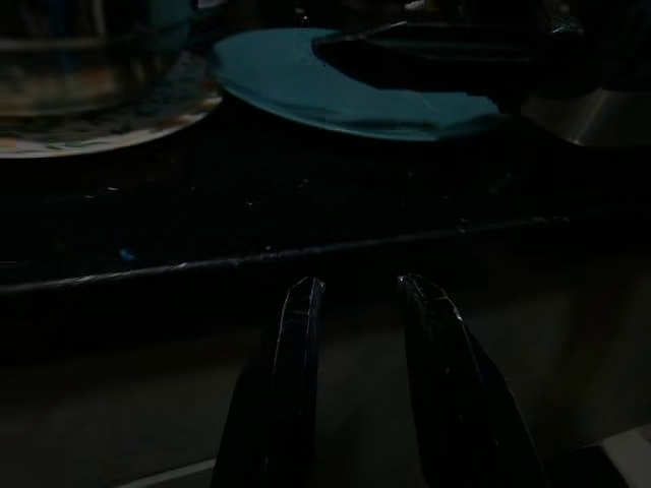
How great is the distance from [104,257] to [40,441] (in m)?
0.15

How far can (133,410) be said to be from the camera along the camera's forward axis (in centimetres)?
24.0

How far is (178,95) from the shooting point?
0.26 m

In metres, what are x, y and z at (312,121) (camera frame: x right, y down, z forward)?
(-0.008, -0.068, 0.240)

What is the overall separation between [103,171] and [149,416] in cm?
14.9

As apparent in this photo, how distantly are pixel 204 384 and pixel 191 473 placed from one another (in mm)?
112

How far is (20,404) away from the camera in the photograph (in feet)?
0.68

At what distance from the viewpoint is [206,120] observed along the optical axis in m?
0.26

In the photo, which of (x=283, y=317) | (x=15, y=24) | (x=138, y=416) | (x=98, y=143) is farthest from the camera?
(x=138, y=416)

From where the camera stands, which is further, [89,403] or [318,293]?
[89,403]

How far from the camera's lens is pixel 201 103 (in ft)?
0.82

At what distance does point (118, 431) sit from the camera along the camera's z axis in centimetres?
25.0

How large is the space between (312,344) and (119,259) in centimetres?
10.9

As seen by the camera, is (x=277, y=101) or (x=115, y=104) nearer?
(x=115, y=104)

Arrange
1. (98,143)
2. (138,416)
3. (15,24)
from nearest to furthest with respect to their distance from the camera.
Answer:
(15,24) < (98,143) < (138,416)

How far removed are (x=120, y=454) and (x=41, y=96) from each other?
0.724 feet

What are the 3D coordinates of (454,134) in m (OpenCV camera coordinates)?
(0.076, -0.062, 0.245)

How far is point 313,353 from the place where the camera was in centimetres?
8.1

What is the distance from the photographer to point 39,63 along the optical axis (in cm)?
18.8

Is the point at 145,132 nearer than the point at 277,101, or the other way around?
the point at 145,132

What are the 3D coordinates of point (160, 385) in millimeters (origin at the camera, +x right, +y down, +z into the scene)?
(-94, 84, 234)

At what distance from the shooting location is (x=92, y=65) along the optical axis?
201 millimetres

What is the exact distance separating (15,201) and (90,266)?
0.06 m
